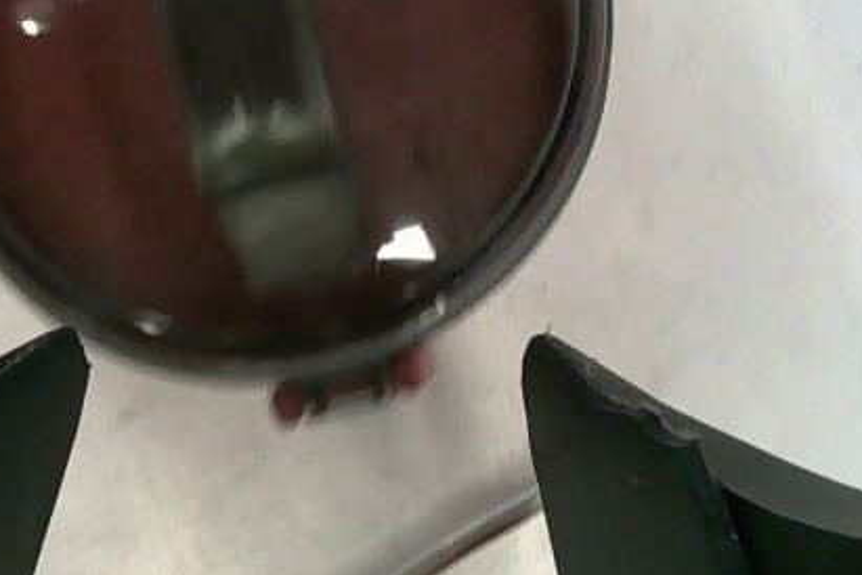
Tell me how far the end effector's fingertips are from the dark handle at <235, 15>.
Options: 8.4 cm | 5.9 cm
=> 5.9 cm
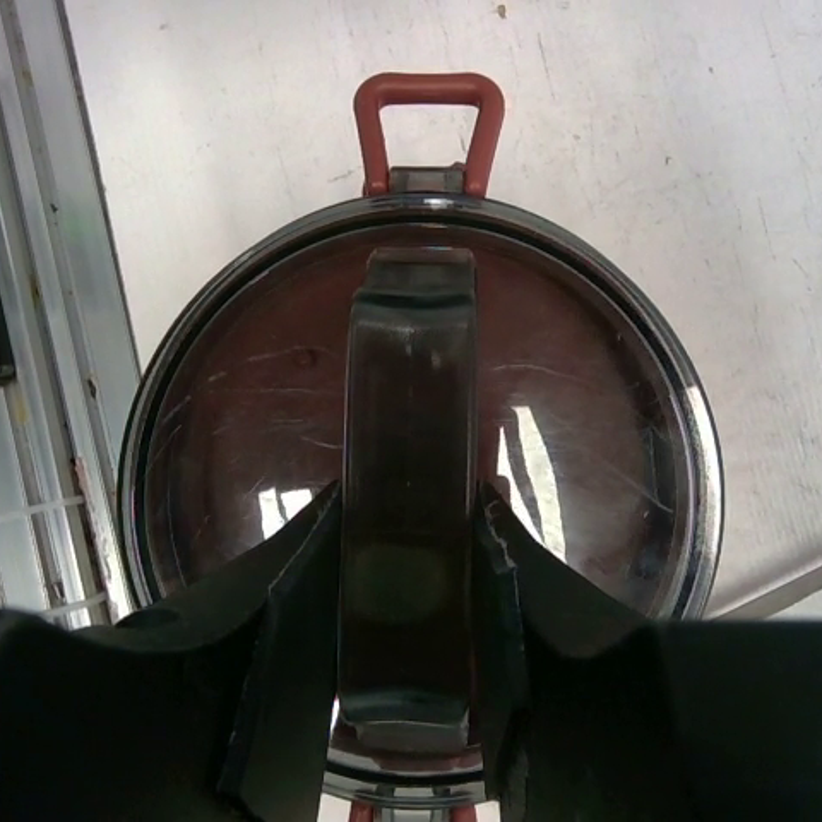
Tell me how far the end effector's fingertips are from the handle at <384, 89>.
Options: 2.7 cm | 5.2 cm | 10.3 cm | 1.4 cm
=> 10.3 cm
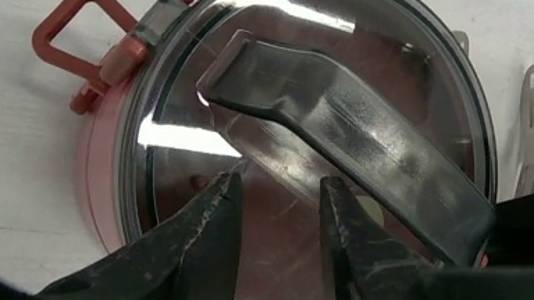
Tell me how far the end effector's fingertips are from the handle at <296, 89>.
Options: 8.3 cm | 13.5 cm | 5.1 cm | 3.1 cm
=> 3.1 cm
